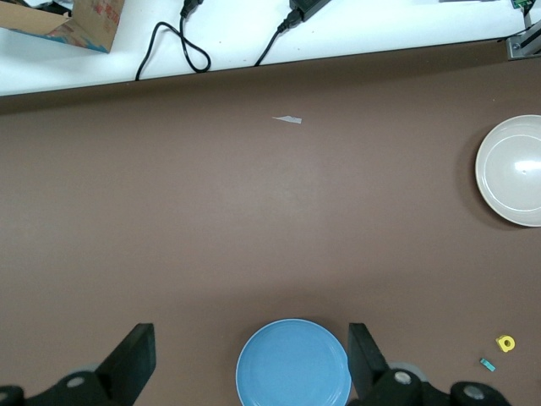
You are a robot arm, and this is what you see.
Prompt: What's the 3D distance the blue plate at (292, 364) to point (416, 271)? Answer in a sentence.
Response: As the crow flies, the blue plate at (292, 364) to point (416, 271) is 27.6 centimetres.

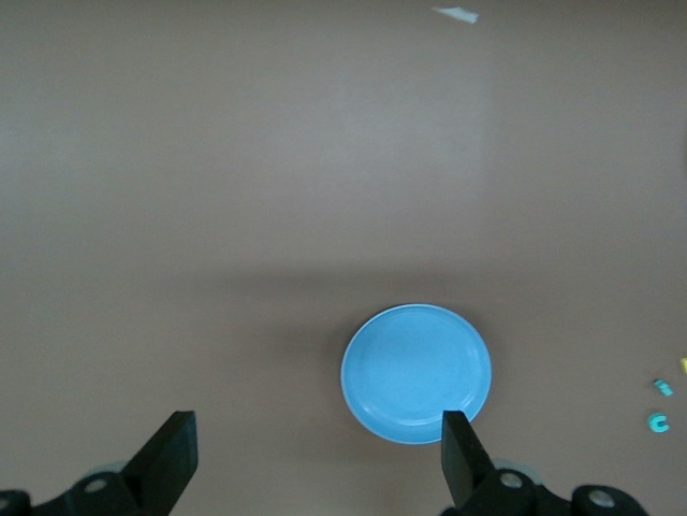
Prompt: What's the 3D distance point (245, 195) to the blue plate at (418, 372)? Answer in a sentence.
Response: As the crow flies, point (245, 195) to the blue plate at (418, 372) is 33.2 centimetres.

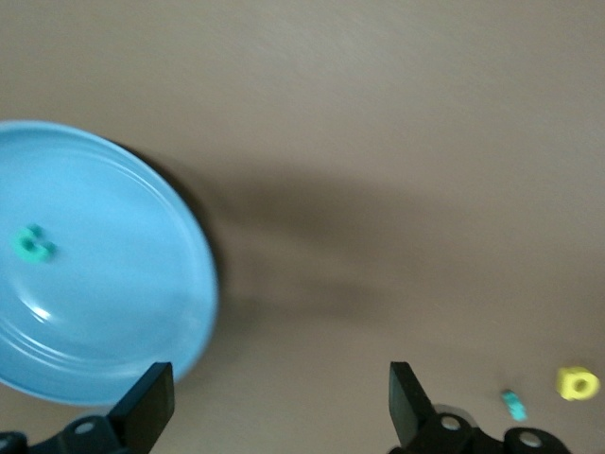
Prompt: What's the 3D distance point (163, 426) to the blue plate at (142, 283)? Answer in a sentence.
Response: As the crow flies, point (163, 426) to the blue plate at (142, 283) is 13.8 centimetres.

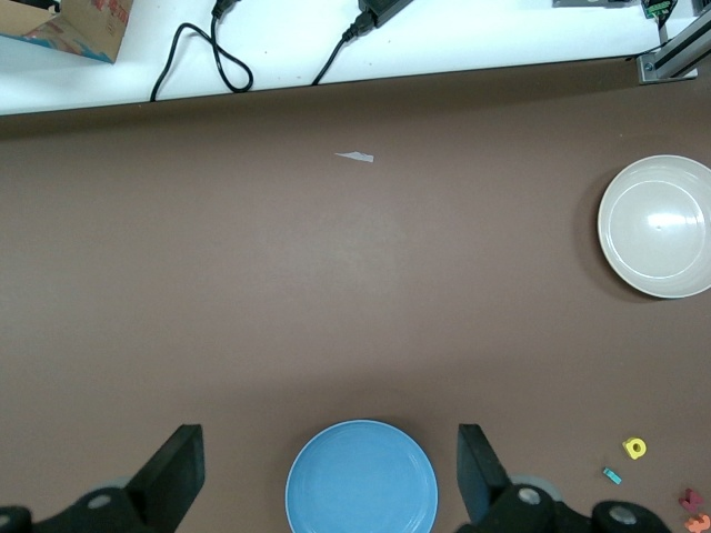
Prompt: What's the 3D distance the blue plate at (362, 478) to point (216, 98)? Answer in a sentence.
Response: As the crow flies, the blue plate at (362, 478) to point (216, 98) is 56.3 centimetres.

